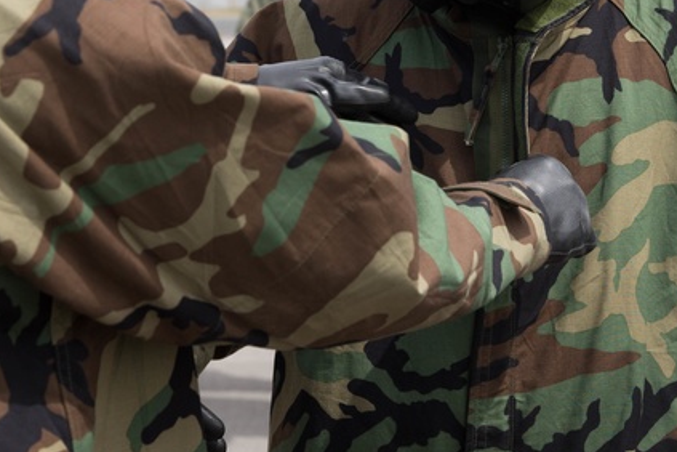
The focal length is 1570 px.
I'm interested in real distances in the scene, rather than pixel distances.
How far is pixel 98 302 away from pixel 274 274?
201 millimetres

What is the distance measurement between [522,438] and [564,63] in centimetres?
59

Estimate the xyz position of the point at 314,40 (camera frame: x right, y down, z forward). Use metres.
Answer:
(-0.04, -0.31, 2.66)

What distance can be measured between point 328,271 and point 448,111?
2.51 feet

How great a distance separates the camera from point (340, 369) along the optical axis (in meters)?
2.51

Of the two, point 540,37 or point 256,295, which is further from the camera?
point 540,37

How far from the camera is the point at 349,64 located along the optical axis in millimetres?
2592

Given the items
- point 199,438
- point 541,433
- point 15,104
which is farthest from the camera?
point 541,433

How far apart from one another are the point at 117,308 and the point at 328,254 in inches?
9.7

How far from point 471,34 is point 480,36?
0.02 meters

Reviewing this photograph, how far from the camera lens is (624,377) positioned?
2.42 meters

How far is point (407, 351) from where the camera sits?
248 centimetres

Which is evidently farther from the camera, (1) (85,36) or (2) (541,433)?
(2) (541,433)

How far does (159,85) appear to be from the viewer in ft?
5.55

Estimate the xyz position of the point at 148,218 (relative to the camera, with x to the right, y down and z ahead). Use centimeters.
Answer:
(-21, -1, 174)

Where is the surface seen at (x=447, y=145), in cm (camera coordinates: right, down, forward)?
(17, -13, 250)

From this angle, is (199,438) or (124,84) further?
(199,438)

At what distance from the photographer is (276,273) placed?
1.80 metres

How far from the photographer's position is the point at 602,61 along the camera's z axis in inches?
97.5

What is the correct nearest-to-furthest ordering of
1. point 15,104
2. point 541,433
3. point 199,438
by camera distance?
point 15,104
point 199,438
point 541,433

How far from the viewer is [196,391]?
2086 mm

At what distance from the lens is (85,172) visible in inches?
67.1

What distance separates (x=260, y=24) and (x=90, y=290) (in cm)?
109
